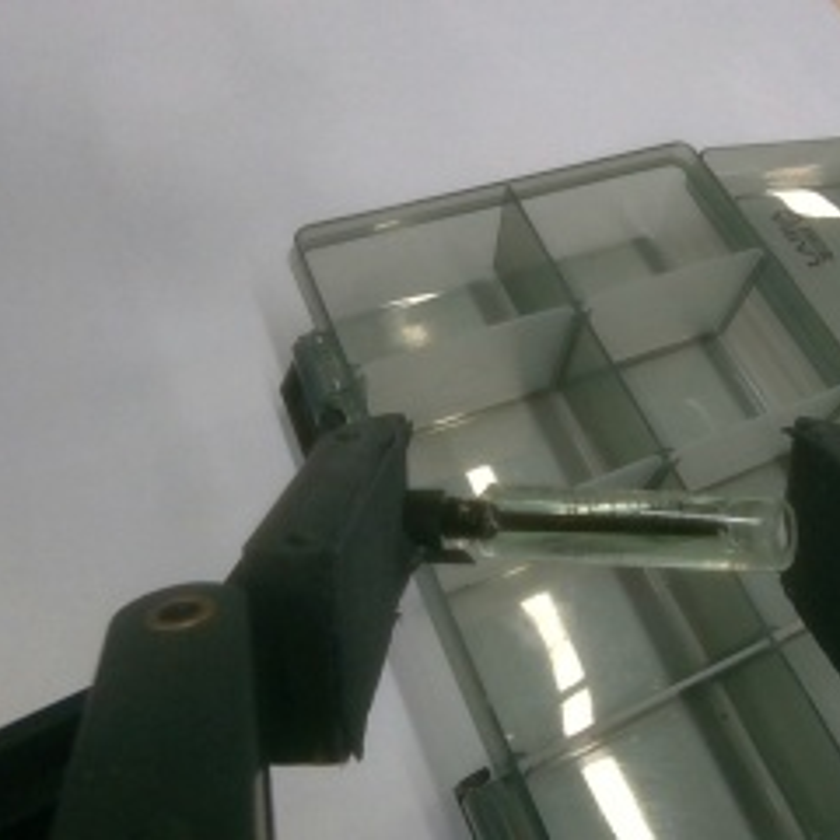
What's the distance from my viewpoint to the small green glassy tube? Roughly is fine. 3 inches.
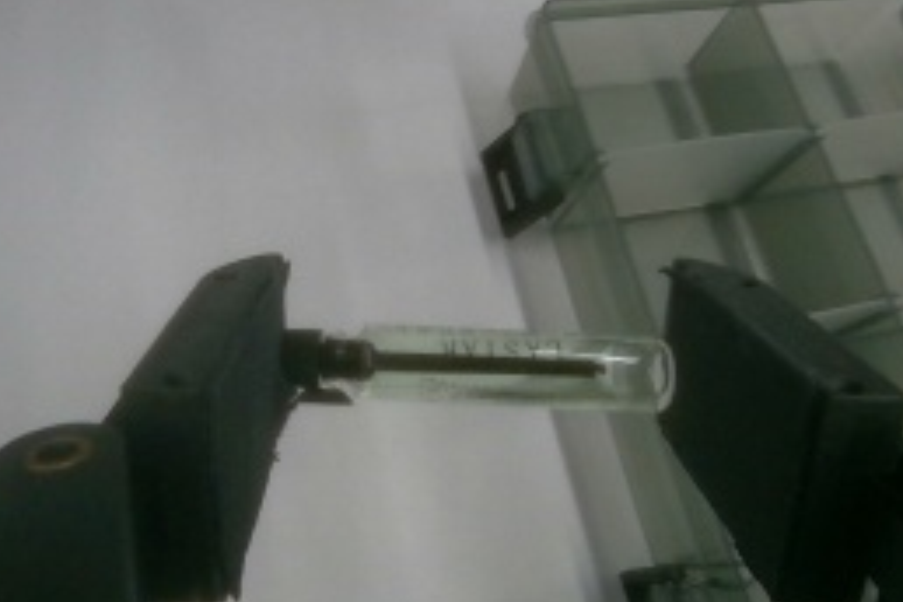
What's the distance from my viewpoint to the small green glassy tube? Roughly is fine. 3 inches.
